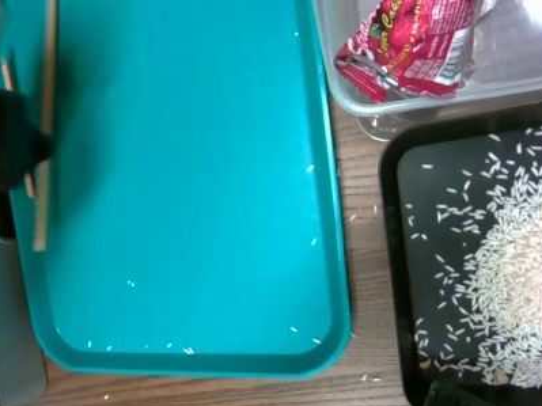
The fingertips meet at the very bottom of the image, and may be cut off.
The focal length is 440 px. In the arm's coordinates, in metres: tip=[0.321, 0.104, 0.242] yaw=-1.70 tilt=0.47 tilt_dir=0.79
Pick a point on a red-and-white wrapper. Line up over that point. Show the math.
Red-and-white wrapper: pixel (405, 56)
Going straight down, the gripper lands at: (336, 245)
Error right in the picture ≈ 0.036 m
Error up in the picture ≈ 0.106 m
Picture right, in the arm's axes = (cos(yaw), sin(yaw)) = (cos(-1.70), sin(-1.70)) = (-0.129, -0.992)
Picture up, in the arm's axes = (-sin(yaw), cos(yaw)) = (0.992, -0.129)
Move = error right · picture right + error up · picture up = 0.036 · (-0.129, -0.992) + 0.106 · (0.992, -0.129) = (0.101, -0.049) m
Target = tip + move = (0.321, 0.104) + (0.101, -0.049) = (0.422, 0.055) m
Length of the move = √(0.101² + (-0.049)²) = 0.112 m
Lined up to begin with (within 0.02 m)? 0.112 ≥ 0.02, so no
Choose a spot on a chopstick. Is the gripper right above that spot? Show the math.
Chopstick: pixel (6, 75)
Going straight down, the gripper lands at: (336, 245)
Error right in the picture ≈ -0.305 m
Error up in the picture ≈ 0.141 m
Picture right, in the arm's axes = (cos(yaw), sin(yaw)) = (cos(-1.70), sin(-1.70)) = (-0.129, -0.992)
Picture up, in the arm's axes = (-sin(yaw), cos(yaw)) = (0.992, -0.129)
Move = error right · picture right + error up · picture up = -0.305 · (-0.129, -0.992) + 0.141 · (0.992, -0.129) = (0.179, 0.284) m
Target = tip + move = (0.321, 0.104) + (0.179, 0.284) = (0.500, 0.388) m
Length of the move = √(0.179² + 0.284²) = 0.336 m
Lined up (within 0.02 m)? 0.336 ≥ 0.02, so no
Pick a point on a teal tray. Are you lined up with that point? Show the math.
Teal tray: pixel (188, 273)
Going straight down, the gripper lands at: (336, 245)
Error right in the picture ≈ -0.122 m
Error up in the picture ≈ -0.033 m
Picture right, in the arm's axes = (cos(yaw), sin(yaw)) = (cos(-1.70), sin(-1.70)) = (-0.129, -0.992)
Picture up, in the arm's axes = (-sin(yaw), cos(yaw)) = (0.992, -0.129)
Move = error right · picture right + error up · picture up = -0.122 · (-0.129, -0.992) + (-0.033) · (0.992, -0.129) = (-0.017, 0.125) m
Target = tip + move = (0.321, 0.104) + (-0.017, 0.125) = (0.304, 0.229) m
Length of the move = √((-0.017)² + 0.125²) = 0.126 m
Lined up (within 0.02 m)? 0.126 ≥ 0.02, so no
